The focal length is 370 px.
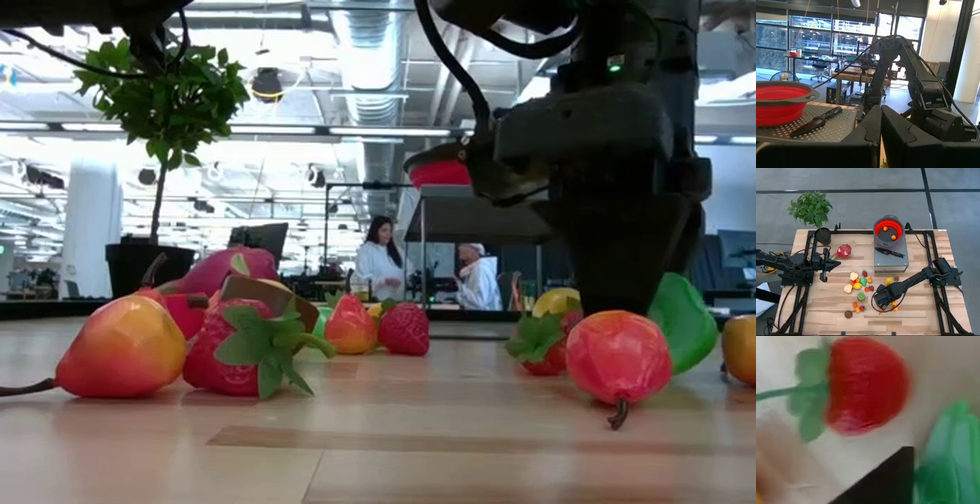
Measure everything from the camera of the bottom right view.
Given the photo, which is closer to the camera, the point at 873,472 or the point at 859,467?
the point at 873,472

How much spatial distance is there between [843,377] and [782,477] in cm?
4.9

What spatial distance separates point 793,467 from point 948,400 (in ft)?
0.18

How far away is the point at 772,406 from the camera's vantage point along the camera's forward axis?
11.8 centimetres

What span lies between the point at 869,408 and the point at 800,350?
0.098 ft

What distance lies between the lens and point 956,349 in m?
0.10

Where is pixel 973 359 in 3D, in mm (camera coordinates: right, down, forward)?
(30, -17, 100)

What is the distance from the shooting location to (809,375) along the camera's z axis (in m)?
0.10

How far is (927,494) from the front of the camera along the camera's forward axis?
0.307ft

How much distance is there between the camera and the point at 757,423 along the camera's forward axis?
4.77 inches

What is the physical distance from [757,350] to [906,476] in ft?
0.19

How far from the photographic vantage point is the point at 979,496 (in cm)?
8.5

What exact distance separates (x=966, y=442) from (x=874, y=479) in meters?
0.03

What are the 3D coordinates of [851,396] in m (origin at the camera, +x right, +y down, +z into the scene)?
(-0.004, -0.006, 0.093)

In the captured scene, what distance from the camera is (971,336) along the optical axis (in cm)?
9.8

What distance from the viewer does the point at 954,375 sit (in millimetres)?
102

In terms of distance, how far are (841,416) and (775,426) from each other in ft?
0.11

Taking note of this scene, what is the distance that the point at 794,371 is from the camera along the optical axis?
0.11m

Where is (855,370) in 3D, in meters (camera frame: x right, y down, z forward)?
(-0.003, -0.012, 0.093)

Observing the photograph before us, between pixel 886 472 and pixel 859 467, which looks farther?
pixel 859 467
